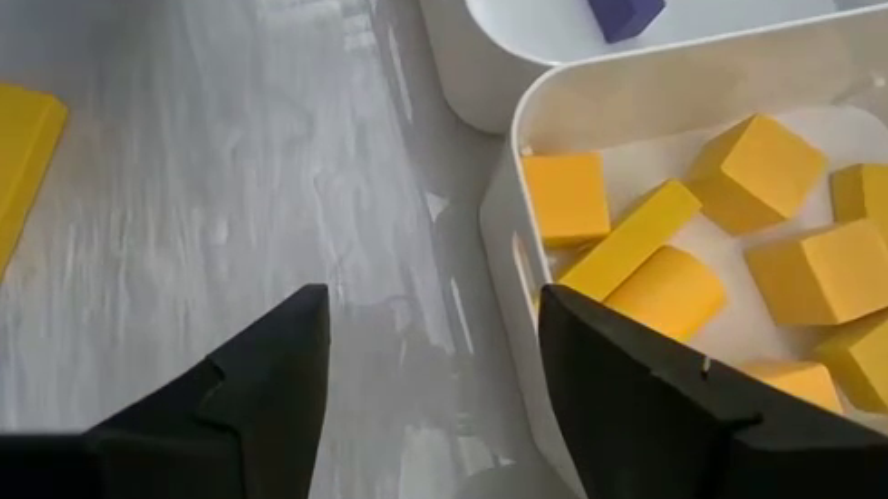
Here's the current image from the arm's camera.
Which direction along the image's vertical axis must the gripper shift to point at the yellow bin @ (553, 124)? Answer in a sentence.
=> In the camera picture, the jaws need to travel toward the yellow bin @ (553, 124) by going up.
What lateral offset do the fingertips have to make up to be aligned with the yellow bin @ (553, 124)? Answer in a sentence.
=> The lateral offset of the yellow bin @ (553, 124) from the gripper fingertips is 2 inches right.
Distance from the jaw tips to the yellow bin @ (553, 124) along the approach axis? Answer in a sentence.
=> Looking down the gripper's axis, the fingertips are behind the yellow bin @ (553, 124) by 4 inches.
